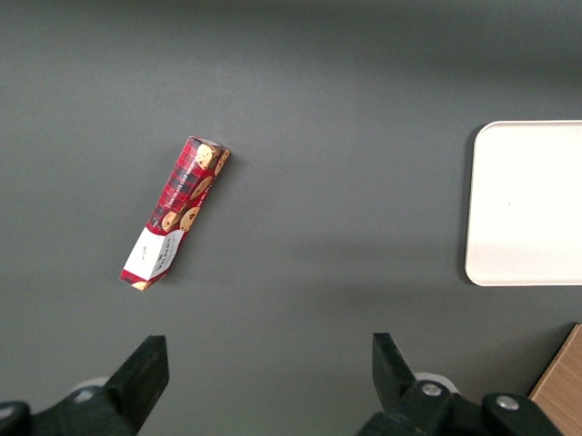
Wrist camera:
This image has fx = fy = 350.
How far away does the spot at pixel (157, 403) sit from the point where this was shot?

From where the picture was taken, the spot at pixel (157, 403) is about 0.619 m away.

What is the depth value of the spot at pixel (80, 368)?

From where the picture was taken, the spot at pixel (80, 368) is about 0.582 m away.

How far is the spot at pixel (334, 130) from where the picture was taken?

In this image, the depth of the spot at pixel (334, 130) is roughly 0.520 m.

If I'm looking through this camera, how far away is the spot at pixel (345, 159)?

Seen from the camera, the spot at pixel (345, 159) lies at a depth of 0.528 m.

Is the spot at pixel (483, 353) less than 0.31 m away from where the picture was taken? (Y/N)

N.

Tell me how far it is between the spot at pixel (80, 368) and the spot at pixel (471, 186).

Taking depth into account, the spot at pixel (80, 368) and the spot at pixel (471, 186) are 0.696 m apart.

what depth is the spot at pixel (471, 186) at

The spot at pixel (471, 186) sits 0.540 m from the camera.

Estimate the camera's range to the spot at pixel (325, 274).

From the viewpoint of this photo, the spot at pixel (325, 274) is 0.557 m away.

